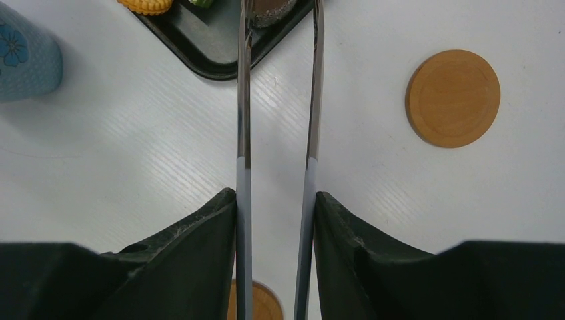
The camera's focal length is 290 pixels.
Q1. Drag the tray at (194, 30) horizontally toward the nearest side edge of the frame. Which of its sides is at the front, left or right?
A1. Left.

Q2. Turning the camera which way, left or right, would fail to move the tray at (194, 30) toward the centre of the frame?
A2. Right.

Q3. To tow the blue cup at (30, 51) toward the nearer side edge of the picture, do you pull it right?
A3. No.

